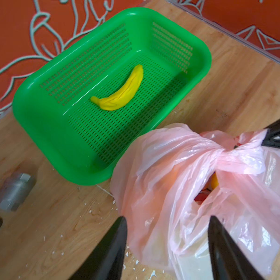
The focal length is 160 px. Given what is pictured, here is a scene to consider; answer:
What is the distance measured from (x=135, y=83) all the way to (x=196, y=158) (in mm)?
291

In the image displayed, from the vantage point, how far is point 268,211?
125 millimetres

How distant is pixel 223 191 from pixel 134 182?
0.340 feet

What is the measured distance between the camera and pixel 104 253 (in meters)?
0.071

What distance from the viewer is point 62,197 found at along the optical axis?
14.42 inches

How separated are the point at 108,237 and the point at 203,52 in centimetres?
36.3

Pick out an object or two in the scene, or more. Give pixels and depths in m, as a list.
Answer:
- bunched pink knot (229, 153): 0.157 m

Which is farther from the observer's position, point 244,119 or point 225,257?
point 244,119

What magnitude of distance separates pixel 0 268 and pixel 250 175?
17.80 inches

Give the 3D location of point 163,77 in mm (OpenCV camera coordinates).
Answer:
(68, -164, 430)

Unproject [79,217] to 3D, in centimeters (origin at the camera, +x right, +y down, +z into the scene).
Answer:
(-12.0, 14.8, 34.7)

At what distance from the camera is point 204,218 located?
161mm

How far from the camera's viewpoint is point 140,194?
180 mm

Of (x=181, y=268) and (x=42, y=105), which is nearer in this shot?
(x=181, y=268)

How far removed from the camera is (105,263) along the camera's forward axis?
0.229ft

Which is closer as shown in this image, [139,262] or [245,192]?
[245,192]

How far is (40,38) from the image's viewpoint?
424 millimetres

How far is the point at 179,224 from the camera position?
0.509 ft
